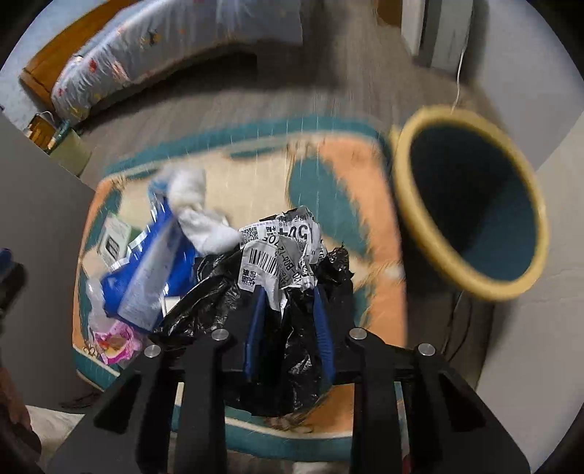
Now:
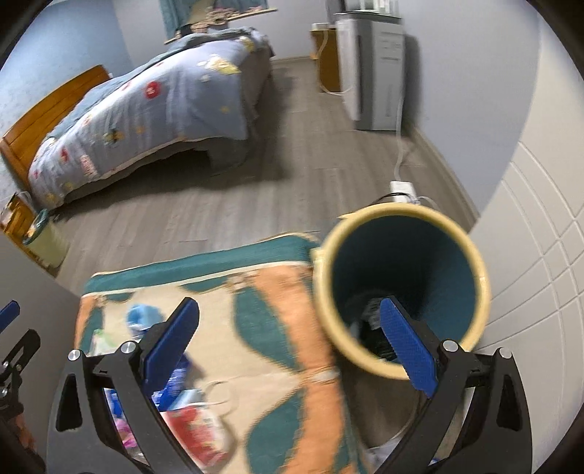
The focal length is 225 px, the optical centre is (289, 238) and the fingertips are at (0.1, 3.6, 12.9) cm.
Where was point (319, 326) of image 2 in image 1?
[393, 213]
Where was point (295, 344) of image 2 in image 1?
[366, 227]
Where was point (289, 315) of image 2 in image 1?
[359, 194]
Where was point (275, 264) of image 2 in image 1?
[345, 135]
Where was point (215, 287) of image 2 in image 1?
[270, 154]
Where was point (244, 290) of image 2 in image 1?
[306, 157]
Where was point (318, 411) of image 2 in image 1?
[384, 319]
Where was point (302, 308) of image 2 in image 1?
[374, 189]
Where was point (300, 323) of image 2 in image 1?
[371, 206]
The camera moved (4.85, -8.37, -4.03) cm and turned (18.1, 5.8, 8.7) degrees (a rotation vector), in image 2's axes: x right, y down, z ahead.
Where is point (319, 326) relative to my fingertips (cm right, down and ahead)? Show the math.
Match in image 1: (393, 213)
Lens distortion: too large to triangulate
Depth by eye ≈ 27.0 cm
Right of the camera ≈ 3.9 cm
Down from the camera ≈ 11.2 cm
Offset = (right, down, depth) - fingertips = (3.9, 11.2, 27.0) - (0.1, 3.6, 12.9) = (3.8, 7.6, 14.1) cm
Would closing now pinch that exact spot? no
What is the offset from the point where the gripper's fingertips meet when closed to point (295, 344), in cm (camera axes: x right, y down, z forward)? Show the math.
Match in image 1: (366, 227)
Lens distortion: too large to triangulate
Depth by eye ≈ 25.4 cm
Right of the camera ≈ 0.8 cm
Down from the camera ≈ 13.0 cm
Offset = (right, down, depth) - fingertips = (0.8, 13.0, 25.4) - (0.1, 3.6, 12.9) = (0.7, 9.4, 12.5) cm
Would closing now pinch that exact spot? no
